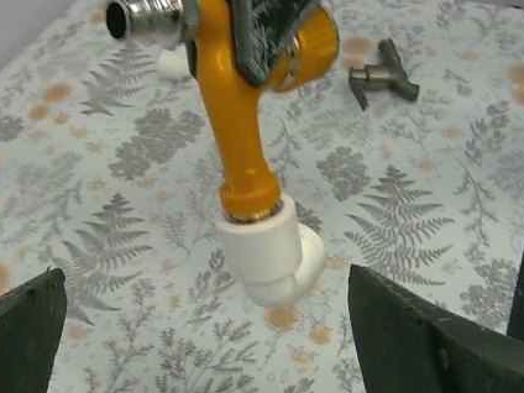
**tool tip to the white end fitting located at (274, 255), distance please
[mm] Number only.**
71

